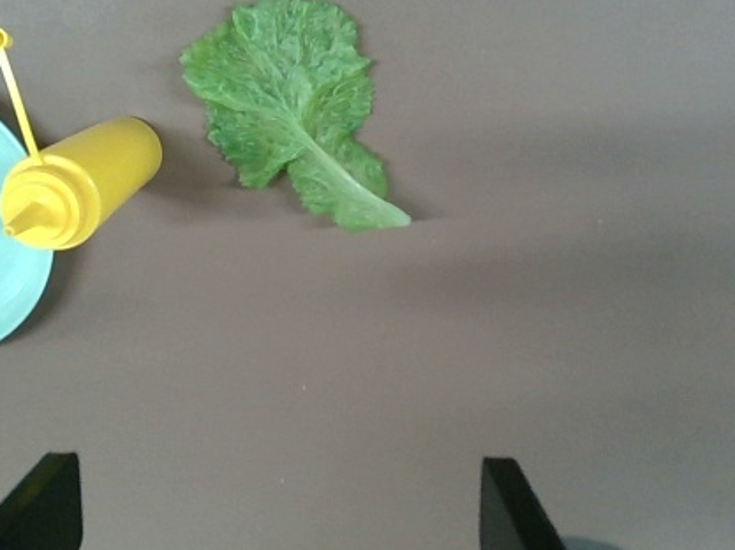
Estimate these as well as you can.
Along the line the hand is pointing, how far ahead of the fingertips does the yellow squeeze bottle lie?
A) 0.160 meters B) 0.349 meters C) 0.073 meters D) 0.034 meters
A) 0.160 meters
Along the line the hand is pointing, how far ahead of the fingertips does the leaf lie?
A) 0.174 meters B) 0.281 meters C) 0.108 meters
B) 0.281 meters
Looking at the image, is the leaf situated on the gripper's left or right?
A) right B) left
B) left
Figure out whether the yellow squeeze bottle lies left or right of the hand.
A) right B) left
B) left
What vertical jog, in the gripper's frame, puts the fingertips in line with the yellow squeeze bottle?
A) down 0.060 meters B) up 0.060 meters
B) up 0.060 meters
